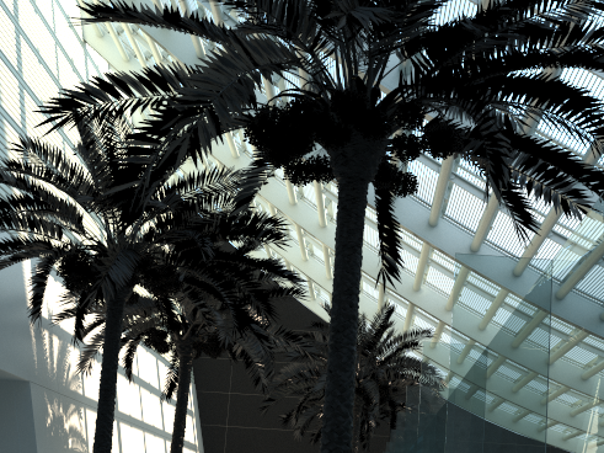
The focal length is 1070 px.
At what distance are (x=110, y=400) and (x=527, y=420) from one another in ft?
33.2

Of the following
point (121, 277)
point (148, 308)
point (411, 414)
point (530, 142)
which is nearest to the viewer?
point (530, 142)

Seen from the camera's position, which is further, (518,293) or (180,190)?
(180,190)

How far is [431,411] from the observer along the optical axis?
809cm

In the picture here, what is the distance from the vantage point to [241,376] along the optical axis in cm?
3924

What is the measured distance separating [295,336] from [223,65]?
1353 cm

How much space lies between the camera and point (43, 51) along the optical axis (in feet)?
79.2

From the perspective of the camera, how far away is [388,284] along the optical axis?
2695 cm

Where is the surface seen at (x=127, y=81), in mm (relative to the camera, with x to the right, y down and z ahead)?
(-1474, -1212, 9505)

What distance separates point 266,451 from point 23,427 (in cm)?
2095

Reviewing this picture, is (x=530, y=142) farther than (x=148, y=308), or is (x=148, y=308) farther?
(x=148, y=308)

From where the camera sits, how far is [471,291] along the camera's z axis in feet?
17.9

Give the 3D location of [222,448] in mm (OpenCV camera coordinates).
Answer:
(-2892, 8045, 38595)

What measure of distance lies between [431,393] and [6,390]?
12092mm

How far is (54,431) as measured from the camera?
1952 cm

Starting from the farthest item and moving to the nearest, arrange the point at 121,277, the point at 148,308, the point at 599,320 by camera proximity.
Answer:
the point at 148,308
the point at 121,277
the point at 599,320

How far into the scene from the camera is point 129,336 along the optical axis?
18.7 m

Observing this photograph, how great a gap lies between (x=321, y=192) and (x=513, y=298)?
19228mm

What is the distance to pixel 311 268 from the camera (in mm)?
33410

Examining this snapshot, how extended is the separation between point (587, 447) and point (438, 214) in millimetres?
16101

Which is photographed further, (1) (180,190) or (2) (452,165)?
(2) (452,165)

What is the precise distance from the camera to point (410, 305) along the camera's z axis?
28.9 meters

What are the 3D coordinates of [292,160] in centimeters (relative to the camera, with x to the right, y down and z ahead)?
(-7, -54, 918)
